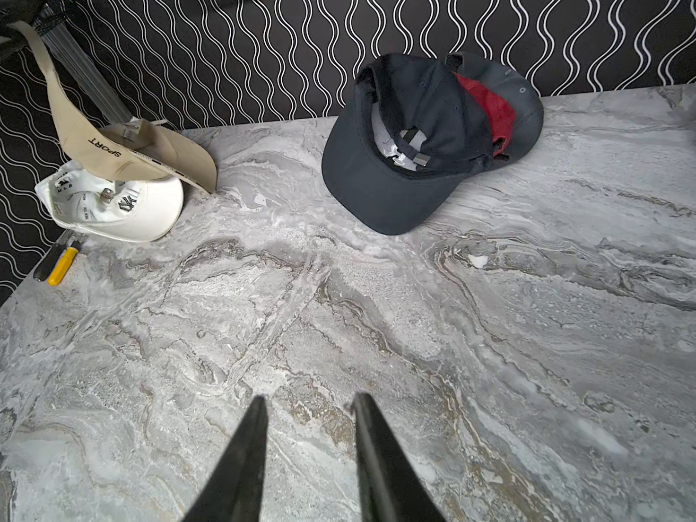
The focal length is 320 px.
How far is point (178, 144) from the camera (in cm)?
58.8
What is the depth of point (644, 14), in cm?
42.6
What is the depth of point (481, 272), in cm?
38.0
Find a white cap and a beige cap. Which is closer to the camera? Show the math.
White cap: pixel (131, 211), depth ≈ 63.2 cm
Beige cap: pixel (118, 158), depth ≈ 47.3 cm
Comparison: 47.3 < 63.2
Answer: beige cap
